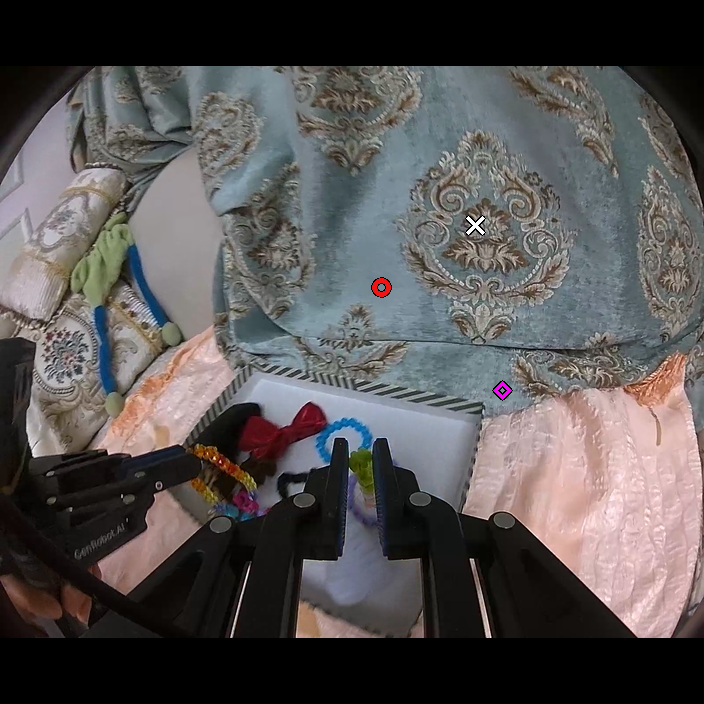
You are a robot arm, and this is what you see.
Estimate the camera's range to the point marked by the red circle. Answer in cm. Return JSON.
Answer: {"answer_cm": 33.8}
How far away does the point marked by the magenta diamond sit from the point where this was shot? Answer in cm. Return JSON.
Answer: {"answer_cm": 27.5}
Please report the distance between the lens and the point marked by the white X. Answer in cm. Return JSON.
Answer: {"answer_cm": 25.3}
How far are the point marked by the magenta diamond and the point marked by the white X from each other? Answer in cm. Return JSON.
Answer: {"answer_cm": 19.2}
